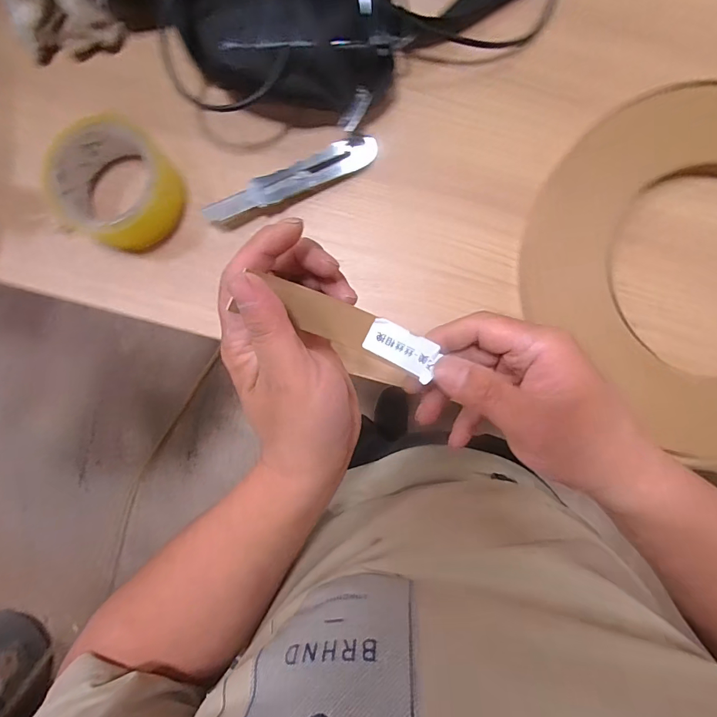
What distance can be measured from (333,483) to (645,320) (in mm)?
324

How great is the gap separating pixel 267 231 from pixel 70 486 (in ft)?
4.660

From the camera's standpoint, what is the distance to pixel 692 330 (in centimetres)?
37.5

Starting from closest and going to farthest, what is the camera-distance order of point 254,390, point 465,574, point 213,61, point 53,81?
point 254,390 < point 465,574 < point 213,61 < point 53,81

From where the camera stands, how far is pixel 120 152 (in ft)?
1.263

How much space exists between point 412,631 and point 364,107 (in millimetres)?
382

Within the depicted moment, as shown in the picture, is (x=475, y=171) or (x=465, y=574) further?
(x=475, y=171)

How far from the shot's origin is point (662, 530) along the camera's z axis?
21.2cm

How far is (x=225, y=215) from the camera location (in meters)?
0.366

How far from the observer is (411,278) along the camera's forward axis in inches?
15.08

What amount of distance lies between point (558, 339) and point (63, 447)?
1.487m

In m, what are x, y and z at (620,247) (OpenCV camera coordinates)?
(0.234, -0.099, 0.370)

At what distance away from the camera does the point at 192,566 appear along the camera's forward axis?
0.814 feet

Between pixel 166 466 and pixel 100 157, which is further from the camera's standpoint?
pixel 166 466

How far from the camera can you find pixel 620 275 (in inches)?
14.69

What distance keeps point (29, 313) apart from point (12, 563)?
765mm

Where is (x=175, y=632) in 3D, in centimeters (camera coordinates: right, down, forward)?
(-10.9, 16.2, 24.6)

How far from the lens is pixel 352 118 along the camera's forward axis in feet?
1.186

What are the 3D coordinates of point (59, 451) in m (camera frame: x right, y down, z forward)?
(-0.917, 0.284, 1.268)

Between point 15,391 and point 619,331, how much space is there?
1.626m

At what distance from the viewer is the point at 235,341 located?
206 mm

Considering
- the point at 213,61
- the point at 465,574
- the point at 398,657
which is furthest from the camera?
the point at 213,61

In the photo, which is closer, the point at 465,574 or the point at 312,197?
the point at 465,574
